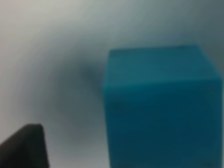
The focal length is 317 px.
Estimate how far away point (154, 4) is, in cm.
13.6
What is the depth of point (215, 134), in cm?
10.9
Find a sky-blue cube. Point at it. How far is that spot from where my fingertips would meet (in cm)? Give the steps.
Where the fingertips would meet: at (154, 138), depth ≈ 12.0 cm
Sky-blue cube: at (163, 113), depth ≈ 10.5 cm
Ahead = object depth − fingertip depth = 10.5 − 12.0 = -1.5 cm
Right of the fingertips ≈ 0.2 cm
Down from the fingertips ≈ -1.2 cm
Distance = √(ahead² + right² + down²) = √((-1.5)² + 0.2² + (-1.2)²) = 1.9 cm
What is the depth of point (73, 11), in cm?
13.5
